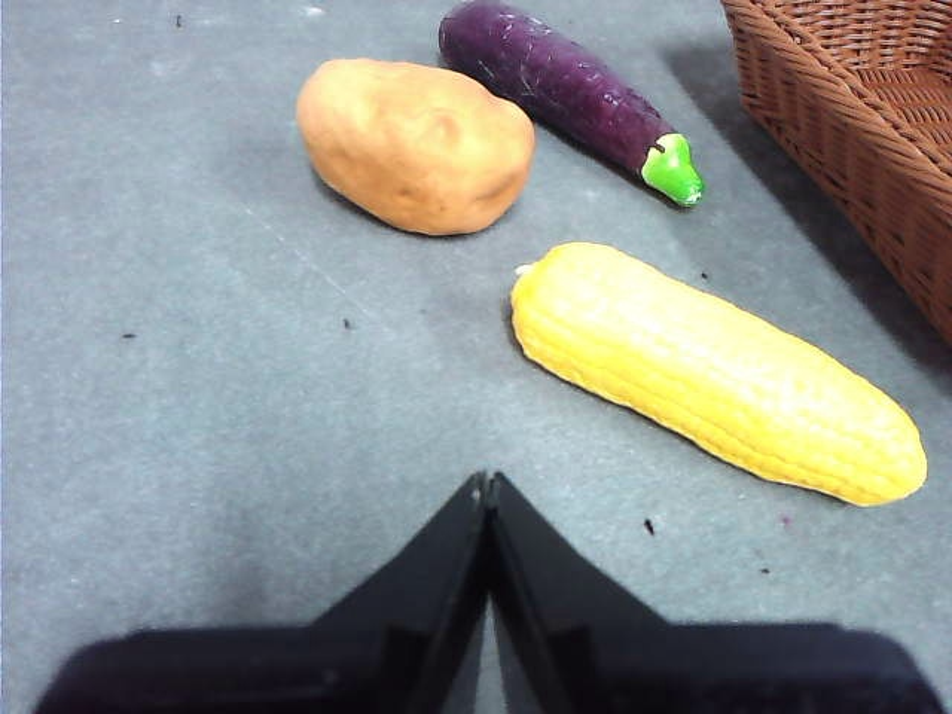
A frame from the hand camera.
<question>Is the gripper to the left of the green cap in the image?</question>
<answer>Yep.</answer>
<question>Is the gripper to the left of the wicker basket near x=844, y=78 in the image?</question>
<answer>Yep.</answer>
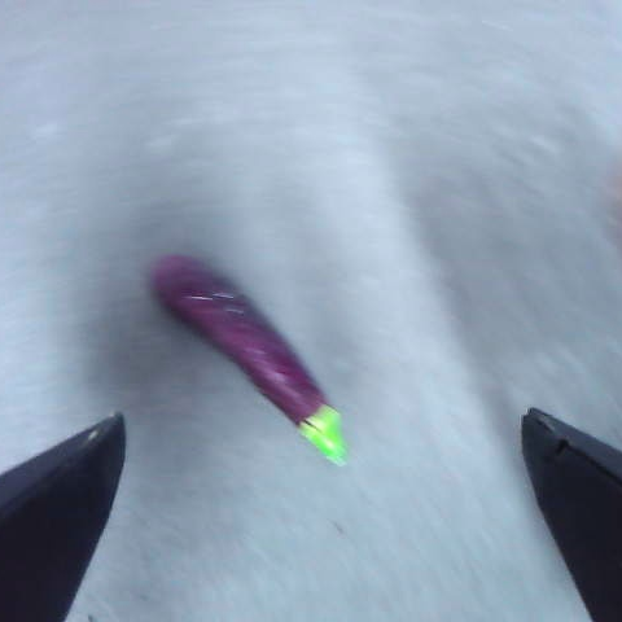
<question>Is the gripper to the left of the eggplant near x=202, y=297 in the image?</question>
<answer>Nope.</answer>
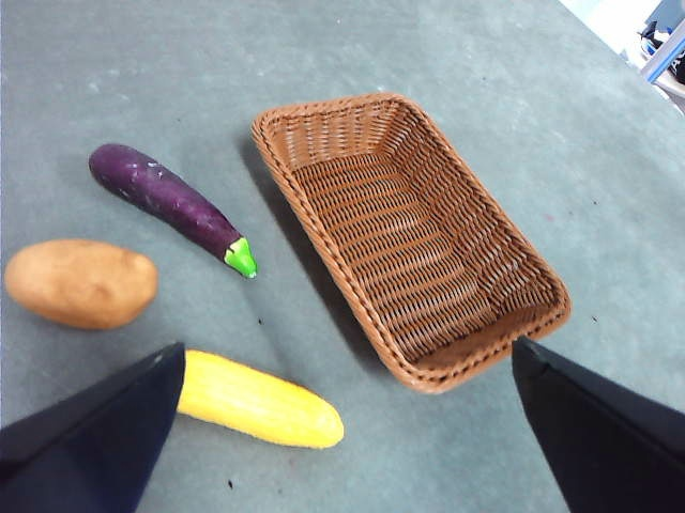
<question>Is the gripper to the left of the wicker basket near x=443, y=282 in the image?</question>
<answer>Yep.</answer>
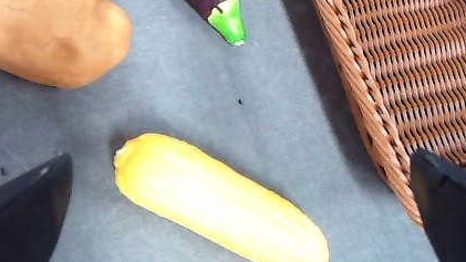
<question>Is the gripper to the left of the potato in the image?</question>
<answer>Nope.</answer>
